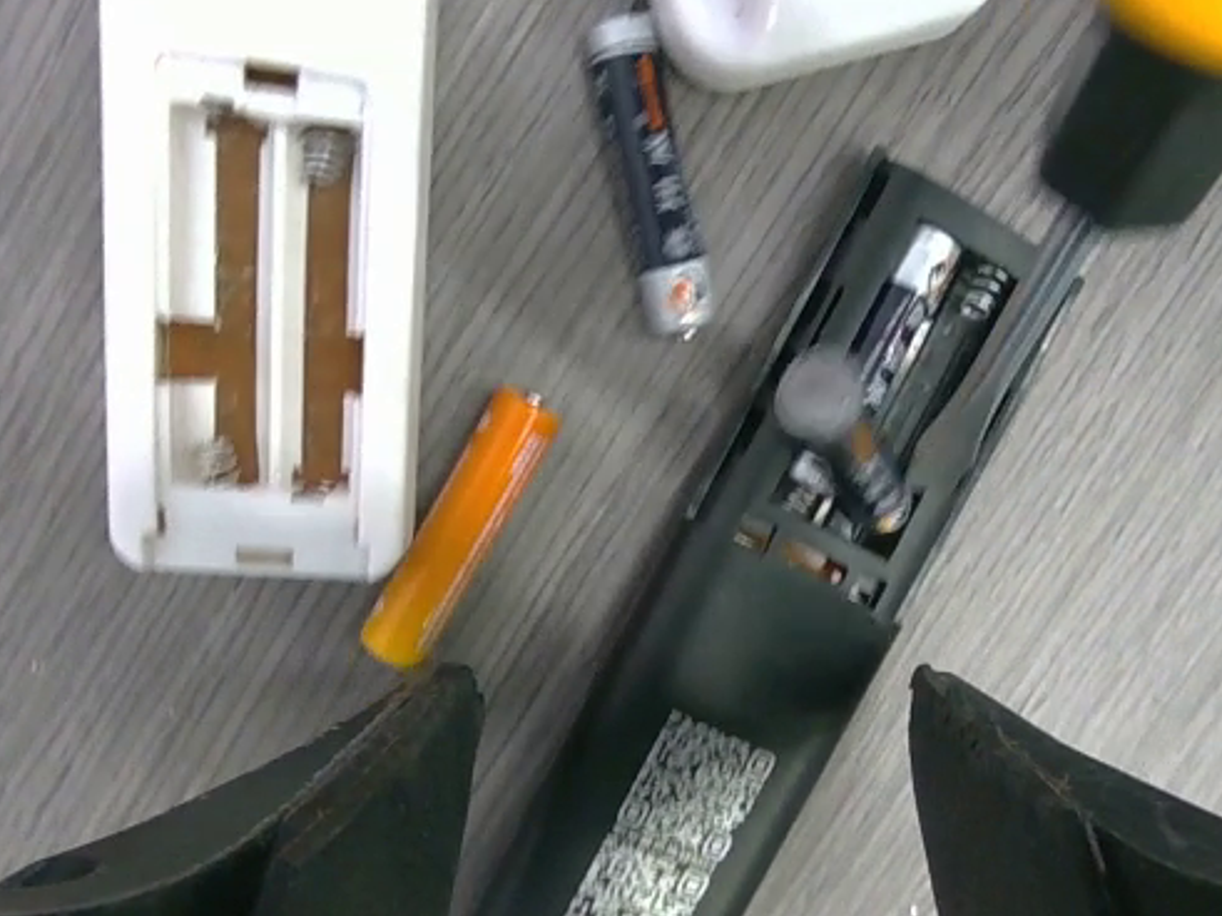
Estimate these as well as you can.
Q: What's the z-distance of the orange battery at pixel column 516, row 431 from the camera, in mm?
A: 139 mm
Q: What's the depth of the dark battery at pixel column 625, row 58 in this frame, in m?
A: 0.134 m
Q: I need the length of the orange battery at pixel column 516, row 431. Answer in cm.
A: 4.4 cm
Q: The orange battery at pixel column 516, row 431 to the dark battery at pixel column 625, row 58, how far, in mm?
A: 54 mm
